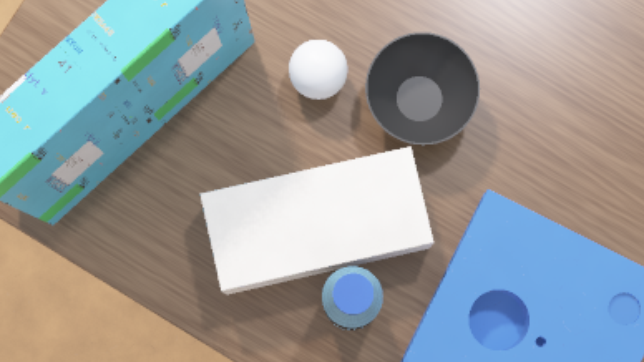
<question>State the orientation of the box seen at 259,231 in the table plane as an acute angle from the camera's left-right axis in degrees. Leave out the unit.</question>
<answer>13</answer>
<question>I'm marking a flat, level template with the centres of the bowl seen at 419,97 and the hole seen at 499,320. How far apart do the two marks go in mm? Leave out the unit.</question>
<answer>205</answer>
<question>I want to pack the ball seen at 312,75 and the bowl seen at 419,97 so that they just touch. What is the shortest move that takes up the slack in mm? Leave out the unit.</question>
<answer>19</answer>
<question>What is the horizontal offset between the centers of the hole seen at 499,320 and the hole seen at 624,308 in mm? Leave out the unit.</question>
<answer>106</answer>
